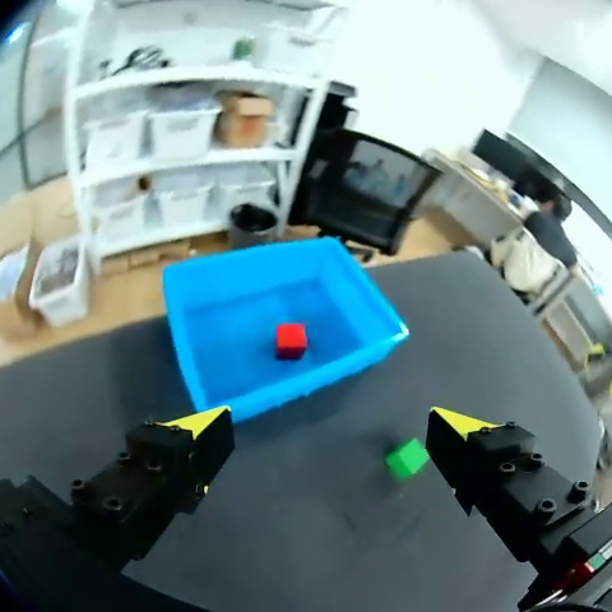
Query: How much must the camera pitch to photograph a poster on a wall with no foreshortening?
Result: Around 47°.
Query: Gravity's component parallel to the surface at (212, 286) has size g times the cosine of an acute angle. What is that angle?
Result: Around 4°.
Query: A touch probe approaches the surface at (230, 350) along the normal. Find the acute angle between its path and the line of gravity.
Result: Around 2°.
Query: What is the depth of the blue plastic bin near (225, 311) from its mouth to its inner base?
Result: Around 70 millimeters.
